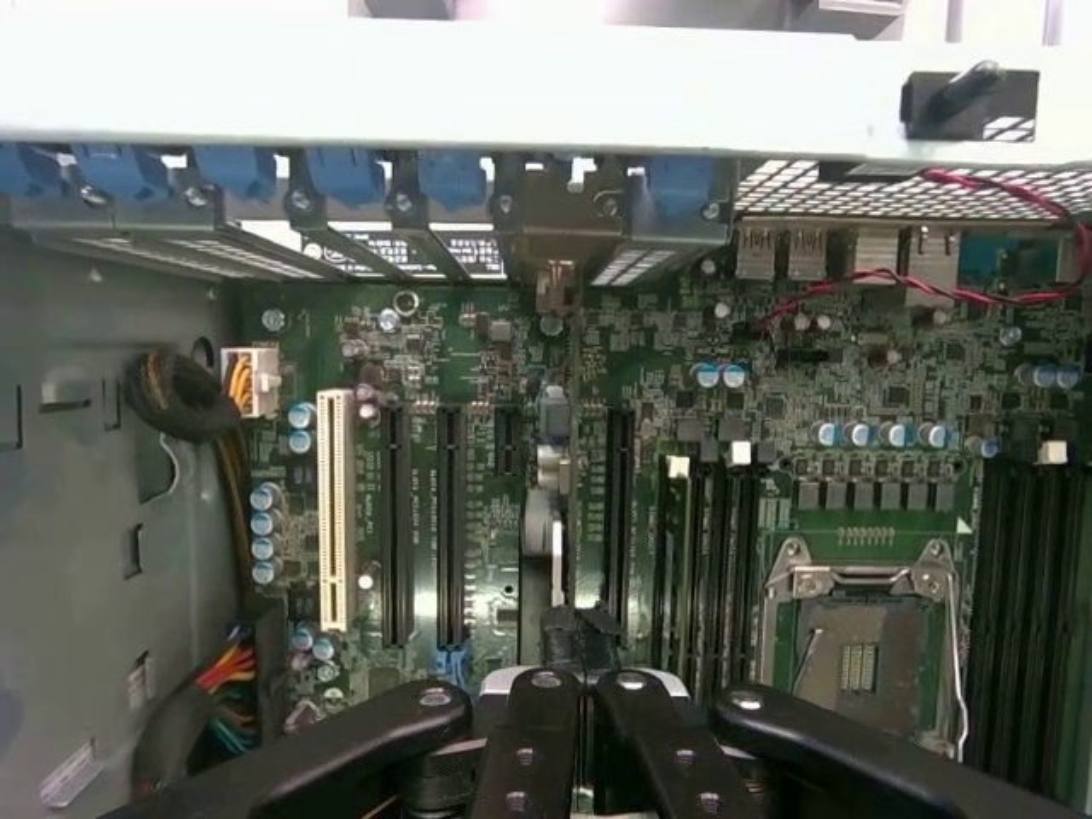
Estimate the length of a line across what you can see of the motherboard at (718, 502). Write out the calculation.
Physical size ≈ 27.3 cm
Edge pixels: (254, 485), (982, 513)
Size in pixels = √((982 − 254)² + (513 − 485)²) = 729 px
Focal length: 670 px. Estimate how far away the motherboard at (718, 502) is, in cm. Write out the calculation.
Depth = focal length × physical size / size in pixels = 670 × 27.3 / 729 = 25.1 cm
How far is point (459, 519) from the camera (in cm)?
24.8
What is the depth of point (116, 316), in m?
0.178
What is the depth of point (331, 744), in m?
0.087
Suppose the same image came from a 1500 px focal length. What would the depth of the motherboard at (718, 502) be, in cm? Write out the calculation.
Depth = focal length × physical size / size in pixels = 1500 × 27.3 / 729 = 56.2 cm
